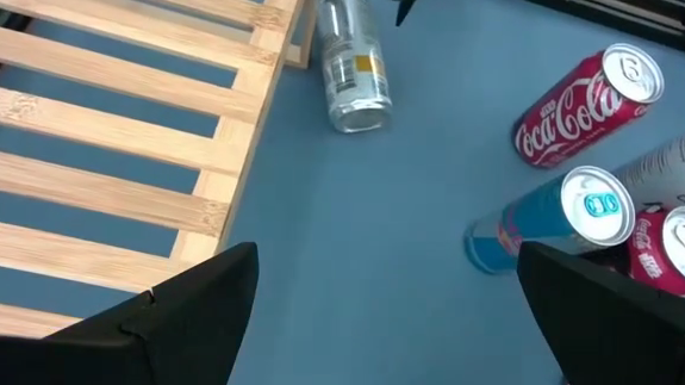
<question>how much further back is the red cola can seen at (583, 105) compared to pixel (130, 36)
Answer in centimeters.</question>
<answer>about 12 cm</answer>
<question>How far back from the lens is pixel (298, 180) in centimeters?</question>
<answer>about 35 cm</answer>
<question>If I'm looking through this camera, how far away is pixel (456, 351) in centimeters?</question>
<answer>about 32 cm</answer>
<question>Calculate the distance from pixel (298, 180) to the red cola can seen at (583, 105). Answer in centimeters.</question>
<answer>about 25 cm</answer>
